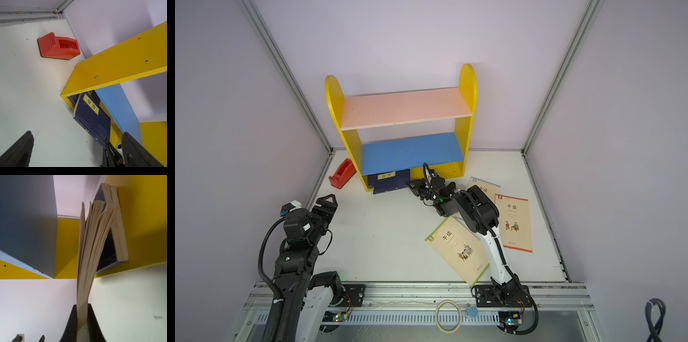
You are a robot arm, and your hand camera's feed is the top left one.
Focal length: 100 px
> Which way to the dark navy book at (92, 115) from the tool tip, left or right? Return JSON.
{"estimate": "right"}
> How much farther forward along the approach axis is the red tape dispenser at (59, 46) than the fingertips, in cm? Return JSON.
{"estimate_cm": 29.8}
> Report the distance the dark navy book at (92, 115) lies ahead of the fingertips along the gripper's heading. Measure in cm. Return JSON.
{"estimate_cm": 21.3}
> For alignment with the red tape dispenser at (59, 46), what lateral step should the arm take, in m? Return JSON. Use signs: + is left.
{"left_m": 0.061}
